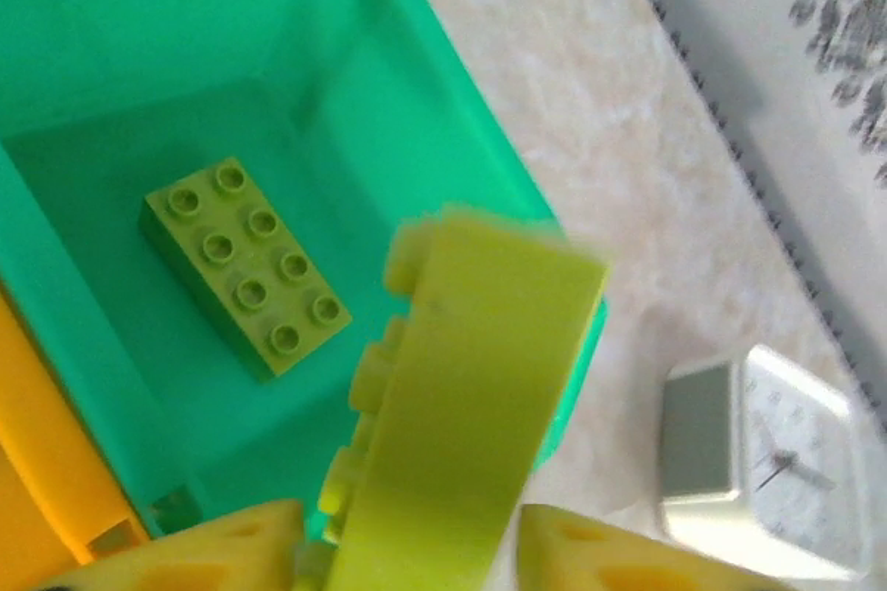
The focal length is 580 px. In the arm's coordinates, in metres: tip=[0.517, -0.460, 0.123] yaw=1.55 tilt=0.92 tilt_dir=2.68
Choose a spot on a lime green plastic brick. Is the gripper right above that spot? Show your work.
Lime green plastic brick: pixel (211, 223)
Going straight down, the gripper lands at: (410, 531)
Gap right in the image: about -0.027 m
Gap up in the image: about 0.083 m
Image right, in the arm's axes = (cos(yaw), sin(yaw)) = (cos(1.55), sin(1.55)) = (0.021, 1.000)
Image up, in the arm's axes = (-sin(yaw), cos(yaw)) = (-1.000, 0.021)
Move = gap right * image right + gap up * image up = -0.027 * (0.021, 1.000) + 0.083 * (-1.000, 0.021) = (-0.084, -0.025) m
New position = tip + move = (0.517, -0.460) + (-0.084, -0.025) = (0.433, -0.485) m
Distance to move = sqrt((-0.084)^2 + (-0.025)^2) = 0.088 m
Lined up (within 0.02 m)? 0.088 >= 0.02, so no
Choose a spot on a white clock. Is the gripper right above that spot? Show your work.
White clock: pixel (761, 466)
Going straight down, the gripper lands at: (410, 531)
Gap right in the image: about 0.200 m
Gap up in the image: about 0.026 m
Image right, in the arm's axes = (cos(yaw), sin(yaw)) = (cos(1.55), sin(1.55)) = (0.021, 1.000)
Image up, in the arm's axes = (-sin(yaw), cos(yaw)) = (-1.000, 0.021)
Move = gap right * image right + gap up * image up = 0.200 * (0.021, 1.000) + 0.026 * (-1.000, 0.021) = (-0.022, 0.201) m
New position = tip + move = (0.517, -0.460) + (-0.022, 0.201) = (0.495, -0.259) m
Distance to move = sqrt((-0.022)^2 + 0.201^2) = 0.202 m
Lined up (within 0.02 m)? 0.202 >= 0.02, so no
